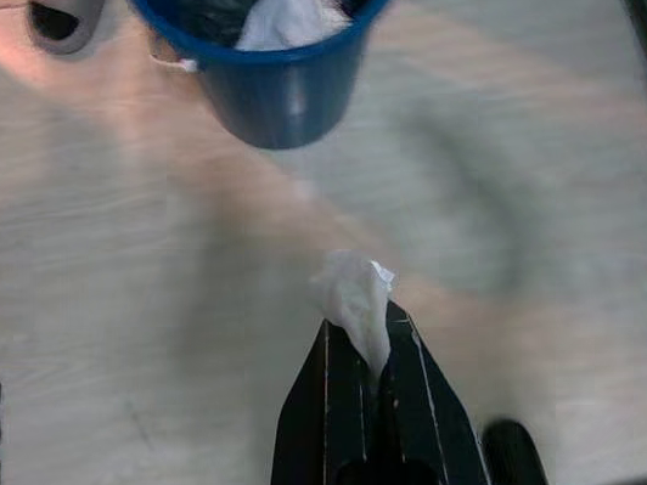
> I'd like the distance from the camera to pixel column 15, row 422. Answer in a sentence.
Along the camera's viewing axis, pixel column 15, row 422 is 0.592 m out.
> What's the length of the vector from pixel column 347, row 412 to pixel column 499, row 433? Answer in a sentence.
The direct distance between pixel column 347, row 412 and pixel column 499, row 433 works out to 0.585 m.
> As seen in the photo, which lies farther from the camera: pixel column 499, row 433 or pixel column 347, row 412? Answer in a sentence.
Between pixel column 499, row 433 and pixel column 347, row 412, the object deeper in the scene is pixel column 499, row 433.
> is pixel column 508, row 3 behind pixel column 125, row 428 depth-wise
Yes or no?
yes
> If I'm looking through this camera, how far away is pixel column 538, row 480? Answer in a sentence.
The camera is separated from pixel column 538, row 480 by 0.554 m.
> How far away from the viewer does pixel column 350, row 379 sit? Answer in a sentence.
The estimated depth of pixel column 350, row 379 from the camera is 0.077 m.
